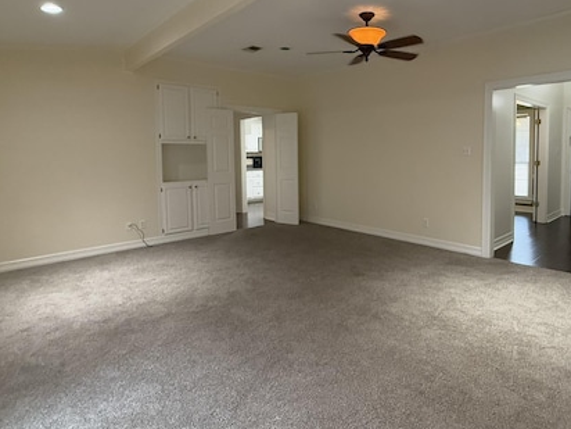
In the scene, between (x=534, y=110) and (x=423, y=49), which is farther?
(x=534, y=110)

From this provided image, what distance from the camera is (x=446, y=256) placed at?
4586 mm

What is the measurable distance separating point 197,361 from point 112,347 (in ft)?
2.25

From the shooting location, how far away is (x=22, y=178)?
4.89m

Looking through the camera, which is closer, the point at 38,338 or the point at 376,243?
the point at 38,338

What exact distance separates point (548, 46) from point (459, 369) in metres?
3.54

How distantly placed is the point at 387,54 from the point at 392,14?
1.43 ft

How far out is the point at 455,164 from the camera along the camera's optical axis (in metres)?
4.60

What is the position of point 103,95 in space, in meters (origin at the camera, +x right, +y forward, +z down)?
(-2.36, 5.17, -1.62)

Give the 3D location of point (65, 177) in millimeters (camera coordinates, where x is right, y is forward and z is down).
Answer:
(-2705, 5119, -521)

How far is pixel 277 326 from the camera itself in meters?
3.03

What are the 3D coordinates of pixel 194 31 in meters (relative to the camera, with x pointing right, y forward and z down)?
(-0.81, 3.38, -1.70)

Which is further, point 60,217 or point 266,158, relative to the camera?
point 266,158

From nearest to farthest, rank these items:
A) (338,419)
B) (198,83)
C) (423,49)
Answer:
(338,419) → (423,49) → (198,83)

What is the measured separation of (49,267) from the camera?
500 cm

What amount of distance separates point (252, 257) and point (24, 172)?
287cm

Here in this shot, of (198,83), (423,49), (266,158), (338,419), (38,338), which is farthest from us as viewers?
(266,158)

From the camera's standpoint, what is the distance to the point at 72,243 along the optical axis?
527 centimetres

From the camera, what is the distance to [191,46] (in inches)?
193

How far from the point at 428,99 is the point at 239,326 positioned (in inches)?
150

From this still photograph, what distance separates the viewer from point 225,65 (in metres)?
6.02

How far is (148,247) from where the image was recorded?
18.7 feet

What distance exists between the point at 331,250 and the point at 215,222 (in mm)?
2225
